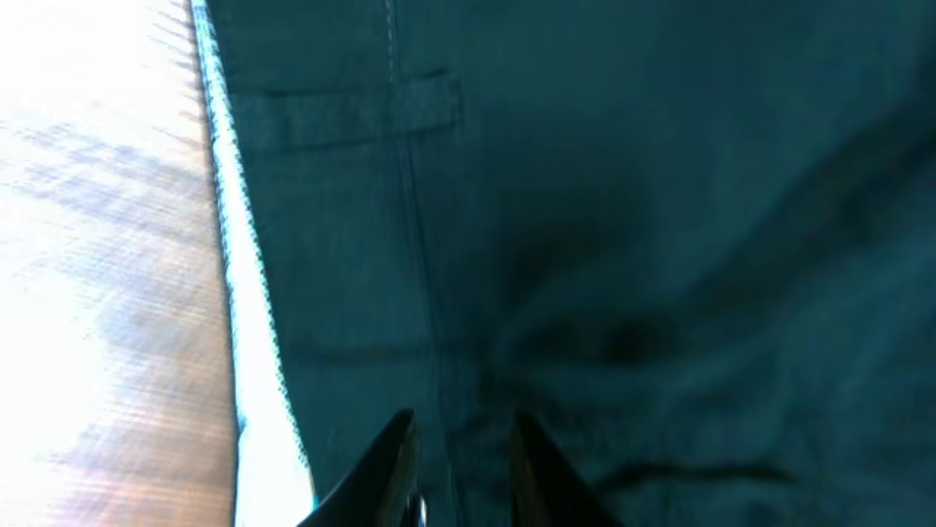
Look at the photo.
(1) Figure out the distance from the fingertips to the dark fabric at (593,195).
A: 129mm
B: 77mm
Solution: B
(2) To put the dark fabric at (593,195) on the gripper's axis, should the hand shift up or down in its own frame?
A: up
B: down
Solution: A
